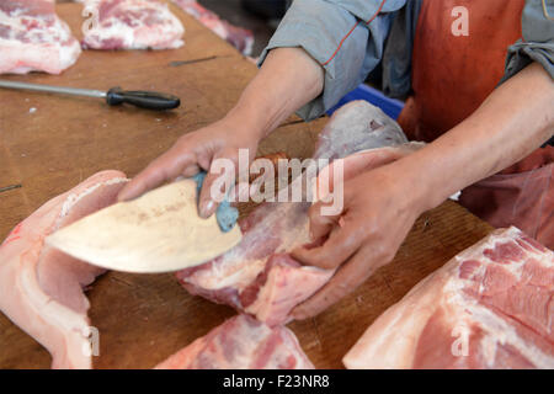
Does the spot at pixel [447, 107] lie farther from the camera than the spot at pixel [28, 265]? Yes or no?
Answer:
yes
Checking: how far is the raw pork at [286, 229] from my camera right now? No need to be exact. Answer in a sentence.
Answer:
The raw pork at [286, 229] sits about 29 inches away.
Guess how far the knife at [149, 233] is from the lens. No need to be exact. Tell me briefly.
Answer:
25 inches or so.
Estimate depth: the spot at pixel [27, 123]. No need to be exact. Tell me briefly.
Answer:
Estimated at 39 inches.
Give me the range from the camera to the spot at pixel [383, 299]. No need to be exact. Answer in a sentence.
Answer:
It's roughly 29 inches from the lens.
What is the distance between the raw pork at [286, 229] and the knife at [149, 233], measured point to point? No need to be exact. Tell me briefly.
Answer:
Roughly 7 inches in a straight line.
